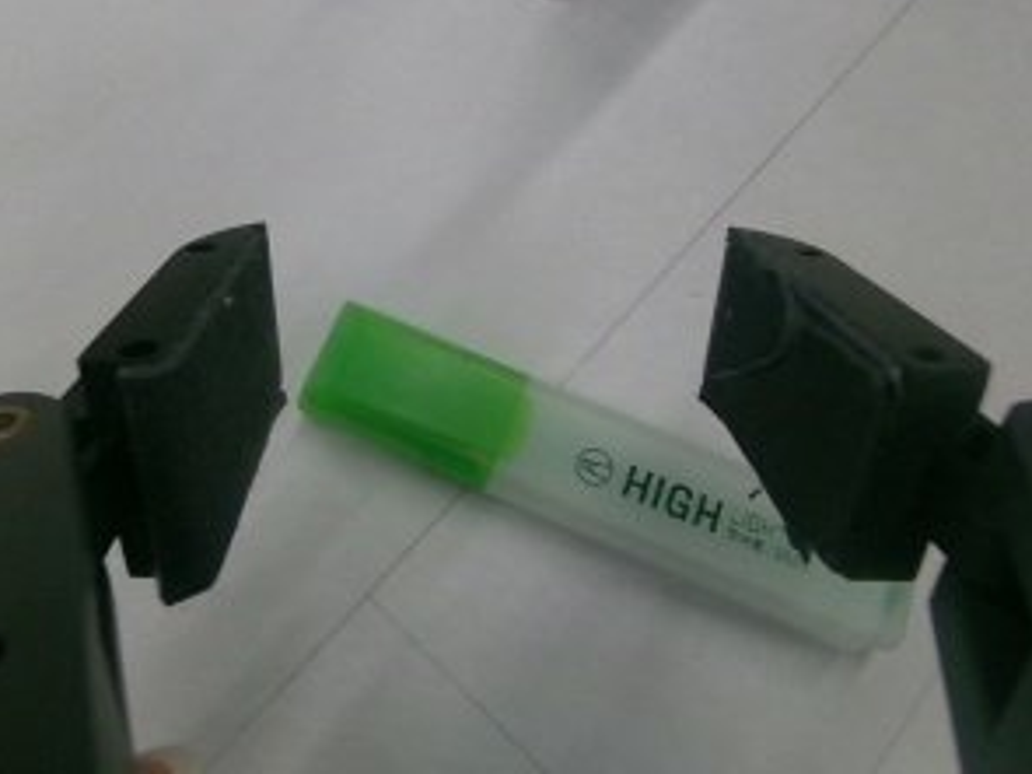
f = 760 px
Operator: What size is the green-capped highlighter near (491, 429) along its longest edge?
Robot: 11.9cm
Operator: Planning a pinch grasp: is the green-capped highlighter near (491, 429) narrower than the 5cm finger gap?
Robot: yes
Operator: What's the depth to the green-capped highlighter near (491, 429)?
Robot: 14.2cm
